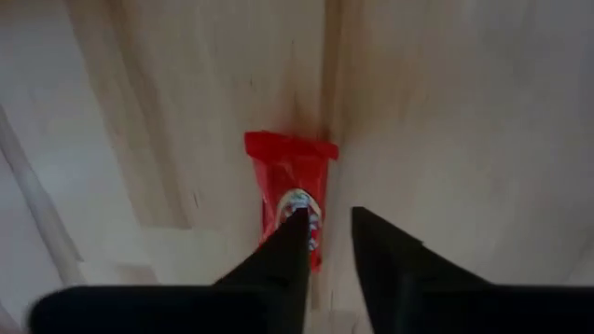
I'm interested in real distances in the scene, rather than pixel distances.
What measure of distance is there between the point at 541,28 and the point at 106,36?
0.513 ft

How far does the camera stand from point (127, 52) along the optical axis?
0.116 meters

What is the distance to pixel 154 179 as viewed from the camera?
14.3cm

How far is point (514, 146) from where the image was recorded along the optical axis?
12.4 centimetres

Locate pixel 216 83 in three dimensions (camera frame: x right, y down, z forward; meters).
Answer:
(-0.032, -0.033, 0.120)

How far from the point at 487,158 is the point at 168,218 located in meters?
0.153

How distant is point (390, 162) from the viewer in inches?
5.18

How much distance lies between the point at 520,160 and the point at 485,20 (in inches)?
2.41

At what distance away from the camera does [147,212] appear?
15.3cm

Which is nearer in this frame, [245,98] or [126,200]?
[245,98]

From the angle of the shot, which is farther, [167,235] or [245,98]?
[167,235]

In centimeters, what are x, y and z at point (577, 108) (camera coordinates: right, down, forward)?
(10.9, -2.3, 11.5)

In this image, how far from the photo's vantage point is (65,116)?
0.427 feet

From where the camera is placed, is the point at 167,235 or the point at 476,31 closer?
the point at 476,31

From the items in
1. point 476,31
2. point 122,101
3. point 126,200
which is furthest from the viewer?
point 126,200

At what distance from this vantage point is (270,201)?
0.404 feet

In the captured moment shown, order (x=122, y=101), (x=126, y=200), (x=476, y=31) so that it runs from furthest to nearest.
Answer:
(x=126, y=200) > (x=122, y=101) > (x=476, y=31)

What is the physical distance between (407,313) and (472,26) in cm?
9.8

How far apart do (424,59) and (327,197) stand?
7.1cm

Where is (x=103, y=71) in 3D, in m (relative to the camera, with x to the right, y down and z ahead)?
(-0.077, -0.038, 0.120)

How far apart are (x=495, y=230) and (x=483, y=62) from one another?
0.083 metres

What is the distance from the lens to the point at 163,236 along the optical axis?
0.527 ft

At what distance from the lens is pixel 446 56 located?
0.109 m
